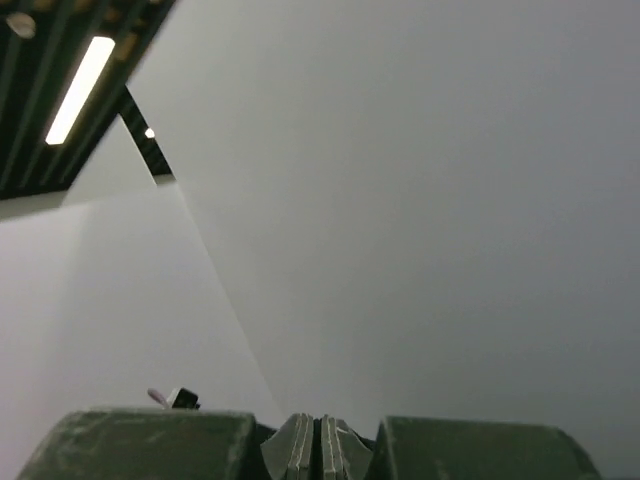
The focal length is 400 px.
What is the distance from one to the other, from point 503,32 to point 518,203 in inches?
8.08

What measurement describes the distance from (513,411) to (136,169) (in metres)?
1.159

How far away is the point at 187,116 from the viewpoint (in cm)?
85.6

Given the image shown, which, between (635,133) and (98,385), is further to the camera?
(98,385)

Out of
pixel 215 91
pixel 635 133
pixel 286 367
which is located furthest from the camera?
pixel 286 367

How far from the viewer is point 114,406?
78.5 cm

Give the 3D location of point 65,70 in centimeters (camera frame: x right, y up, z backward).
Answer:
(-157.5, 105.0, -242.8)

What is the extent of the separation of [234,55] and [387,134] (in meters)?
0.338

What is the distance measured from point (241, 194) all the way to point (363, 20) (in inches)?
16.68

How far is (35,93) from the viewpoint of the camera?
241.5 cm

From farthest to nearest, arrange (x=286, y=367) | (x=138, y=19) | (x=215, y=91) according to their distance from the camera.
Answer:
(x=138, y=19) > (x=286, y=367) > (x=215, y=91)

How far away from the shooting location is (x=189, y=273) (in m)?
0.966

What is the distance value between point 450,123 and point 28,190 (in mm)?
3310

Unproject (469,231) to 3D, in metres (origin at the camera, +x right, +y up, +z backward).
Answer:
(0.215, 0.010, -0.556)

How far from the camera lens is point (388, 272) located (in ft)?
2.191

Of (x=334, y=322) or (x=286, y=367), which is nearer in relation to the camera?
(x=334, y=322)

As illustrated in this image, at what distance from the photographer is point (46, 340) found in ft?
2.432

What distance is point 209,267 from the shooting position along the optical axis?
1004 millimetres

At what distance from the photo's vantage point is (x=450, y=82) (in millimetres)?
503

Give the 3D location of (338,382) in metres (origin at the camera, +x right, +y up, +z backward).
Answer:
(0.045, -0.315, -0.861)

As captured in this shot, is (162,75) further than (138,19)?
No

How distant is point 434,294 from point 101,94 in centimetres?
277.2

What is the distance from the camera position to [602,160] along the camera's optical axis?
0.434 metres
